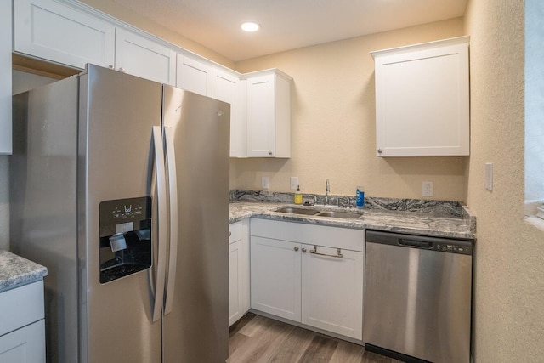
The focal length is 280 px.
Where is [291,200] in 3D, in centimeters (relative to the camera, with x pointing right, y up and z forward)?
(20, -20, 296)

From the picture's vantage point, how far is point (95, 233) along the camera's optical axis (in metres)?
1.11

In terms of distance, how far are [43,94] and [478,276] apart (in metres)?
2.36

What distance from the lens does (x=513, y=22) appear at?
941mm

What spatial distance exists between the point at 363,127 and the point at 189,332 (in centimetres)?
212

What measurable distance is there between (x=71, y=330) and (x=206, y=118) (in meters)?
1.15

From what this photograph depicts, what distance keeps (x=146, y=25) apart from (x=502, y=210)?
2.63 metres

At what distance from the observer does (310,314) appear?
219cm

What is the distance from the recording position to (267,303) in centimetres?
235

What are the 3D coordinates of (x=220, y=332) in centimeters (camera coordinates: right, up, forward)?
(-32, -94, 174)

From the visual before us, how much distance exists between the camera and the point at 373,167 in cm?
256

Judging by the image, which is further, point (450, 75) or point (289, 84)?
point (289, 84)

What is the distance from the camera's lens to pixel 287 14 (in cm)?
219

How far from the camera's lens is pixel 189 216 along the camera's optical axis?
59.1 inches

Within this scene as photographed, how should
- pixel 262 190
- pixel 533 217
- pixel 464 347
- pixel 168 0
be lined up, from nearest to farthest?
pixel 533 217, pixel 464 347, pixel 168 0, pixel 262 190

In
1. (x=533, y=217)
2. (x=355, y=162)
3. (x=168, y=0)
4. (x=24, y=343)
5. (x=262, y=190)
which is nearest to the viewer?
(x=533, y=217)

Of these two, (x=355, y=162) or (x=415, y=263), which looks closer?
(x=415, y=263)

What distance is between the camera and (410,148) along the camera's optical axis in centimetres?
212

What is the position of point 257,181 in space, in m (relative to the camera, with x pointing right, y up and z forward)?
(-0.16, 0.00, 3.20)

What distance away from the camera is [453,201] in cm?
226

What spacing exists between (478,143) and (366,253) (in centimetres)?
95

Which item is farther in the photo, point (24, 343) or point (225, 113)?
point (225, 113)

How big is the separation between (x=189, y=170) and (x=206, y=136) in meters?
0.22
